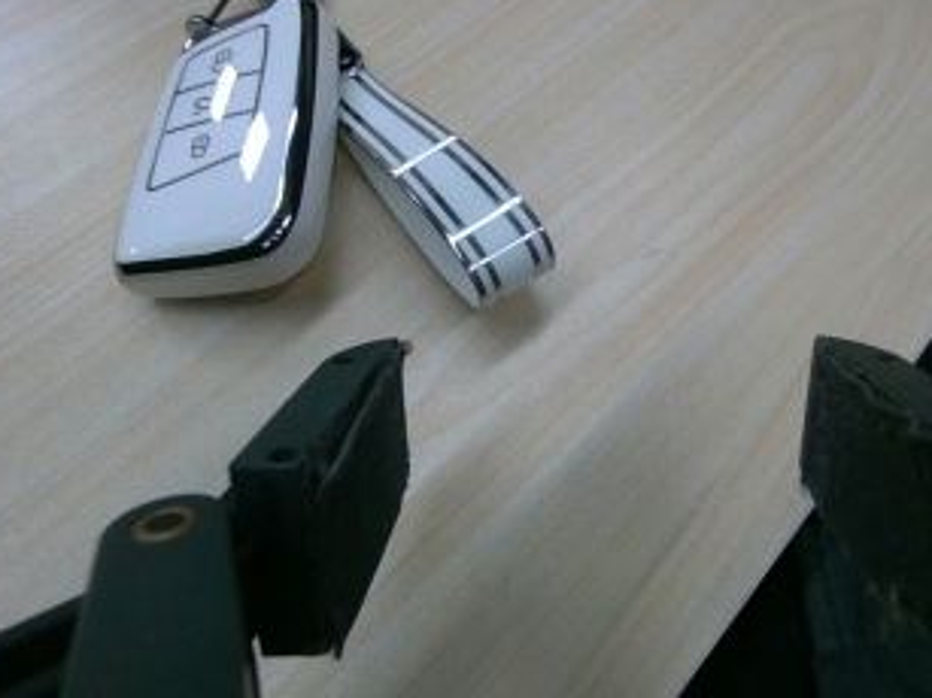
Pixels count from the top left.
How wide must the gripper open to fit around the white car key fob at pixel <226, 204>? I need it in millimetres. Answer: The white car key fob at pixel <226, 204> measures 39 millimetres across.
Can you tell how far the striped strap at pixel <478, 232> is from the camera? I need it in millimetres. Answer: Looking through the camera, the striped strap at pixel <478, 232> is about 123 millimetres away.
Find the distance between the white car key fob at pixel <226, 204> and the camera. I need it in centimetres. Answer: The white car key fob at pixel <226, 204> sits 12.0 centimetres from the camera.
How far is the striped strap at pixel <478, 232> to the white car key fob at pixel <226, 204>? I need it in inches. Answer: The white car key fob at pixel <226, 204> lies at a distance from the striped strap at pixel <478, 232> of about 1.8 inches.
